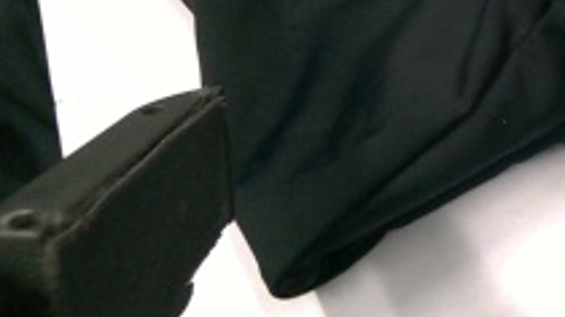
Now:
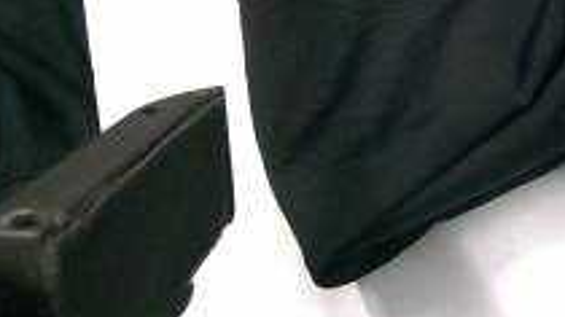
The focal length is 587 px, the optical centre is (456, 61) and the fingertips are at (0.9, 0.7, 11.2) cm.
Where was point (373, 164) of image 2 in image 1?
[323, 176]
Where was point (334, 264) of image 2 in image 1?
[289, 274]
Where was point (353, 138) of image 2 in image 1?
[304, 153]
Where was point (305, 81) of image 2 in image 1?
[259, 101]
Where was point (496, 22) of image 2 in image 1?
[438, 35]
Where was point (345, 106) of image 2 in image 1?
[297, 122]
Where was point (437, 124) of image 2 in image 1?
[383, 136]
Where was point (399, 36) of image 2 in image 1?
[349, 52]
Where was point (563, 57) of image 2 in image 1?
[500, 66]
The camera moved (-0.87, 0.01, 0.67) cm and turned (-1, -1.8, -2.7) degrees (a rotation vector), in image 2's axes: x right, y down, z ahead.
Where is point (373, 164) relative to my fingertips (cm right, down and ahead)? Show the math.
In image 1: (323, 176)
Lens distortion: small
Without the rotation = (323, 176) rotated by (1, 1.8, 2.7) degrees = (338, 159)
Disparity in x = 338 − 373 = -35 px
Pixels from centre = 338 − 456 = -118 px
Depth = (focal length × move right − pixels from centre × move ahead) ÷ disparity = (587 × (-0.87) − (-118) × 0.67) ÷ (-35) = (-510.69 − (-79.06)) ÷ (-35) = -431.63 ÷ (-35) = 12.3 cm
Right of the camera = (x − centre x) × depth ÷ focal length = (373 − 456) × 12.3 ÷ 587 = -1.7 cm
Down from the camera = (y − centre y) × depth ÷ focal length = (164 − 61) × 12.3 ÷ 587 = 2.2 cm
From the fingertips = (right, down, depth) − fingertips = (-1.7, 2.2, 12.3) − (0.9, 0.7, 11.2) = (-2.6, 1.5, 1.1) cm
Between the fingers? maybe
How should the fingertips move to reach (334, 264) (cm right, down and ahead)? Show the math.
In image 1: (289, 274)
Lens distortion: small
Without the rotation = (289, 274) rotated by (1, 1.8, 2.7) degrees = (300, 253)
Disparity in x = 300 − 334 = -34 px
Pixels from centre = 300 − 456 = -156 px
Depth = (focal length × move right − pixels from centre × move ahead) ÷ disparity = (587 × (-0.87) − (-156) × 0.67) ÷ (-34) = (-510.69 − (-104.52)) ÷ (-34) = -406.17 ÷ (-34) = 11.9 cm
Right of the camera = (x − centre x) × depth ÷ focal length = (334 − 456) × 11.9 ÷ 587 = -2.5 cm
Down from the camera = (y − centre y) × depth ÷ focal length = (264 − 61) × 11.9 ÷ 587 = 4.1 cm
From the fingertips = (right, down, depth) − fingertips = (-2.5, 4.1, 11.9) − (0.9, 0.7, 11.2) = (-3.4, 3.4, 0.7) cm
Between the fingers? no
